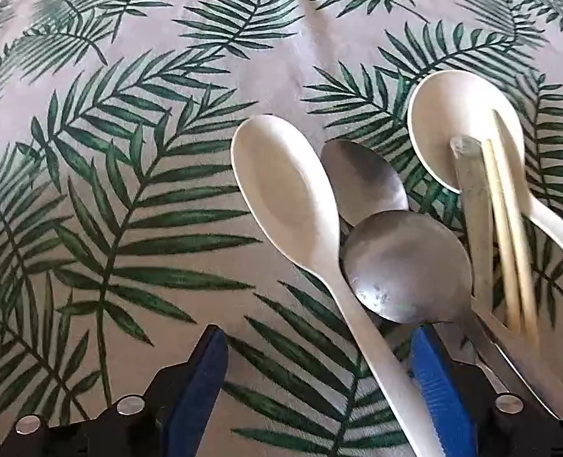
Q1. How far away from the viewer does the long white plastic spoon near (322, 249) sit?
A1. 13.8 centimetres from the camera.

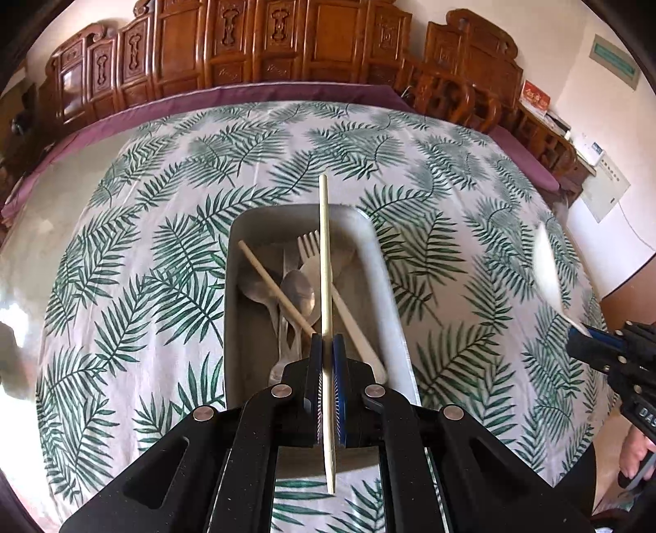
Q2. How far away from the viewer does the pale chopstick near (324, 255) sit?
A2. 14.8 centimetres from the camera.

